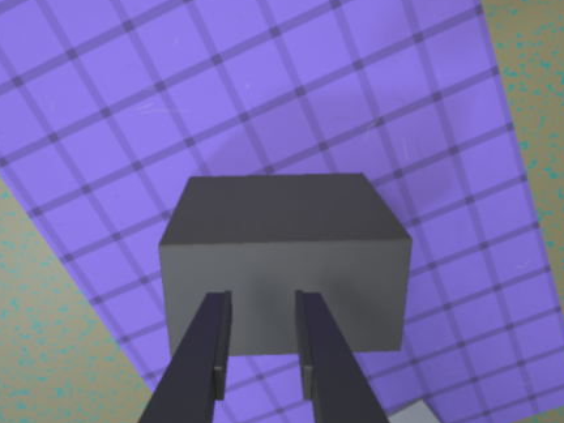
please estimate depth for the box seen at (283, 255)
A: 177 mm
B: 851 mm
C: 388 mm
A
The spot at pixel (293, 293) is how far from the camera?
A: 184 mm
B: 491 mm
C: 113 mm
D: 301 mm
A
Camera distance of the spot at pixel (171, 112)?
A: 237 mm
B: 123 mm
A
Estimate the camera's range to the spot at pixel (479, 303).
A: 521 mm
B: 174 mm
C: 901 mm
D: 301 mm
D
Roughly how much farther back than the spot at pixel (556, 172) is the spot at pixel (384, 360)?
A: 89 mm
B: 50 mm
B
Camera distance of the spot at pixel (146, 256)?
A: 272 mm
B: 134 mm
C: 1128 mm
D: 554 mm
A
How far from the camera would you say the spot at pixel (122, 299) is?
A: 284 mm
B: 183 mm
A
